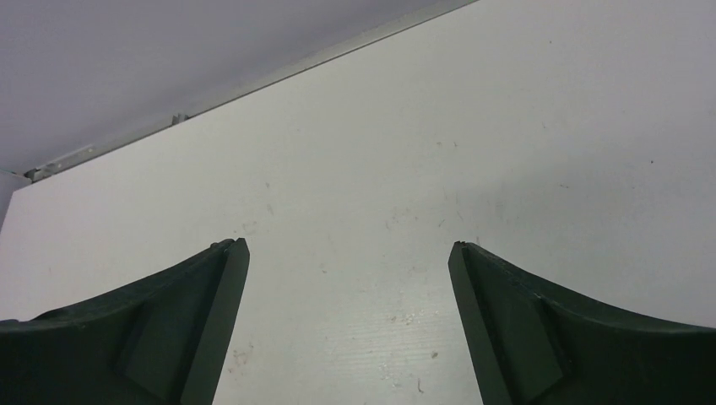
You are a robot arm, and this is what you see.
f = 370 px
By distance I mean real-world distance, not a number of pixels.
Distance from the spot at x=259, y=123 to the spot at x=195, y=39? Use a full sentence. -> A straight line from the spot at x=195, y=39 to the spot at x=259, y=123 would be 13.8 cm long.
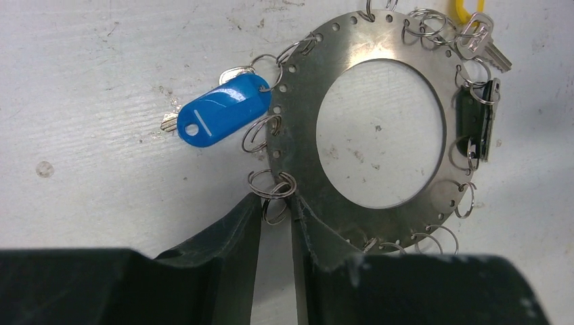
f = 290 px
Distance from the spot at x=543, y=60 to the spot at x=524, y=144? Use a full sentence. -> A straight line from the spot at x=524, y=144 to the spot at x=543, y=60 would be 6.1 cm long.
